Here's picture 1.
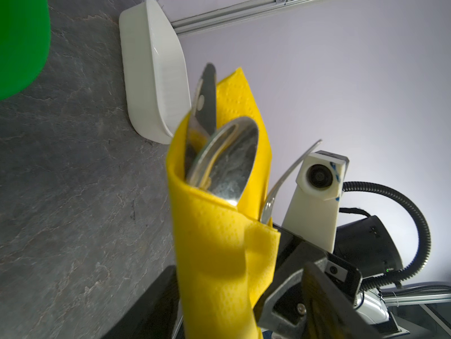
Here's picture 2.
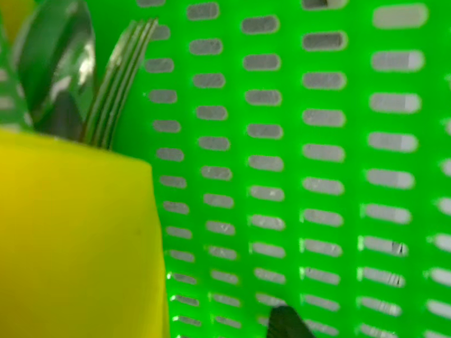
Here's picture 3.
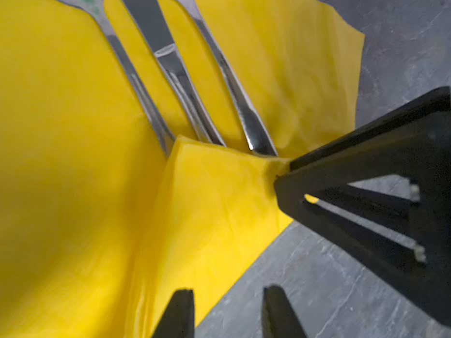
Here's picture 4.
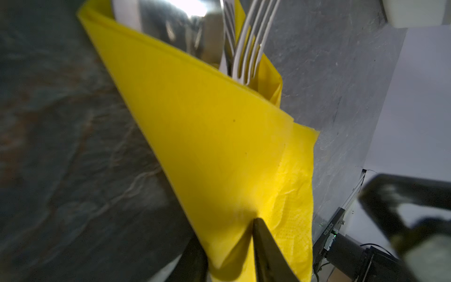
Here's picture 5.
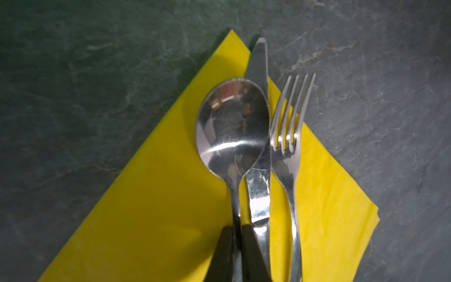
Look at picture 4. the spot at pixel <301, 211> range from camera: 4.8 inches.
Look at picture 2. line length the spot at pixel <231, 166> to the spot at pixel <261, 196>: 0.4 inches.
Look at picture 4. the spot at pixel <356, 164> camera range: 14.8 inches.
